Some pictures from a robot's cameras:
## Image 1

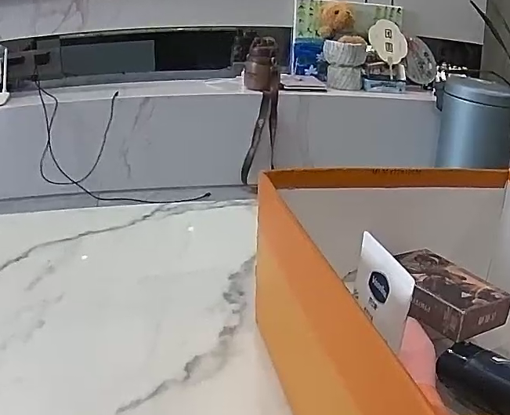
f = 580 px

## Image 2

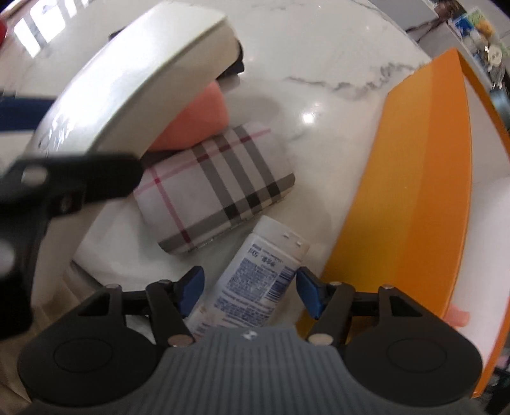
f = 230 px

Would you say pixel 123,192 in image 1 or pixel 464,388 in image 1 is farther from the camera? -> Pixel 123,192 in image 1
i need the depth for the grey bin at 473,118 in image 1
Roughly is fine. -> 1.7 meters
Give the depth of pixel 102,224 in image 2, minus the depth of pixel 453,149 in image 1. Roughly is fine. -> -1.6 meters
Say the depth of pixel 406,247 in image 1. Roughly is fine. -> 0.4 meters
